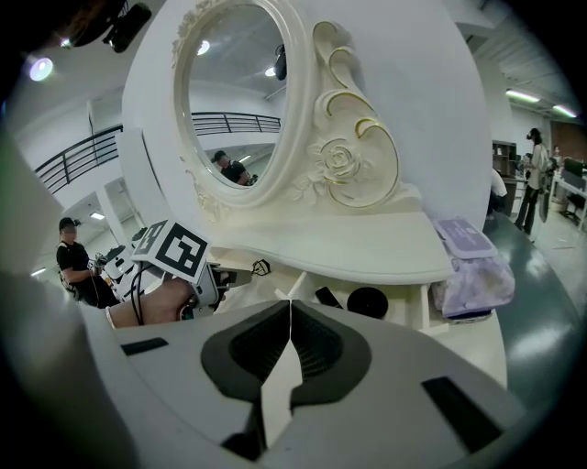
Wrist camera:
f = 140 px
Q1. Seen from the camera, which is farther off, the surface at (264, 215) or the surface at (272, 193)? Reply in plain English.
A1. The surface at (264, 215).

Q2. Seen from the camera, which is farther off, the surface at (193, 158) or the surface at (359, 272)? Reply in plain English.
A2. The surface at (193, 158).

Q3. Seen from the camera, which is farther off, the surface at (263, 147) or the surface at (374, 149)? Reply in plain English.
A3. The surface at (263, 147).

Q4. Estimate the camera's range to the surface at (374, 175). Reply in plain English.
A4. Its depth is about 183 mm.

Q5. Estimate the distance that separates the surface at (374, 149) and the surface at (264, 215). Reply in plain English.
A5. About 279 mm.

